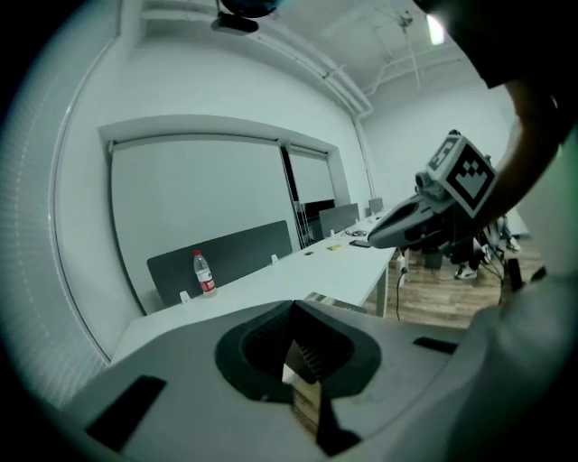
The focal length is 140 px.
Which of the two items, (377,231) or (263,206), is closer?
(377,231)

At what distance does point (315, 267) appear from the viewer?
669 mm

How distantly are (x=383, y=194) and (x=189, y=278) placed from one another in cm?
312.4

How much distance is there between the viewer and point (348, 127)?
78.92 inches

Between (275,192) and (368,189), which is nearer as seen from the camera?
(275,192)

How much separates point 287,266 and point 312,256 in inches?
6.72

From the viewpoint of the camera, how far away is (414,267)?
1.454 m

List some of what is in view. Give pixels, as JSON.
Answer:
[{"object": "water bottle", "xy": [205, 274]}, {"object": "mat", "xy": [336, 303]}]

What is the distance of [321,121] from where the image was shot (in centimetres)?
141.9

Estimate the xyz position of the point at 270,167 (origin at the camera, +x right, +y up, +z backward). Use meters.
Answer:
(-0.176, 0.553, -1.098)

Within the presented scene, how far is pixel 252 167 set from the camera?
98.9cm

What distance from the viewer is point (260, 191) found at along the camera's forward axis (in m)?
1.027

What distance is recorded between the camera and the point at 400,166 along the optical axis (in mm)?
1975

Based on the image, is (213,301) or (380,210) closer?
(213,301)

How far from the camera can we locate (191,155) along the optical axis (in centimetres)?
69.9

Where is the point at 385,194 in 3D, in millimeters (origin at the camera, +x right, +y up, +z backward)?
(1878, 736, -2333)

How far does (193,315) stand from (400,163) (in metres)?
3.297

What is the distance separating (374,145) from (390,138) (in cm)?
35.5
